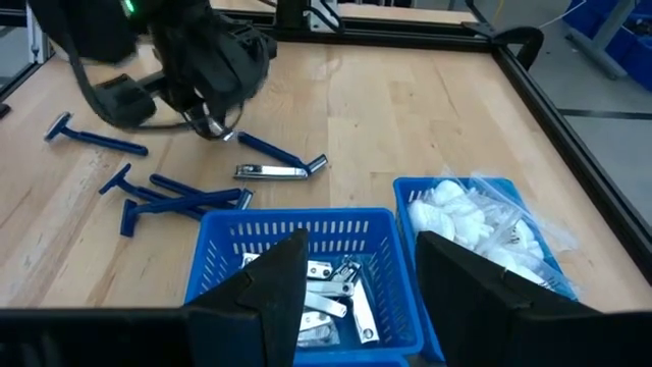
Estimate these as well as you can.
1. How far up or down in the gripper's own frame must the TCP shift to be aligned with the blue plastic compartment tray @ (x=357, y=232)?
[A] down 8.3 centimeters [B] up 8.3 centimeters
A
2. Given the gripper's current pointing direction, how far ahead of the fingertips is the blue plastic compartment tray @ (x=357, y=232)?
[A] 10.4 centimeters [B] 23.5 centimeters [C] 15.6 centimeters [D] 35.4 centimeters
C
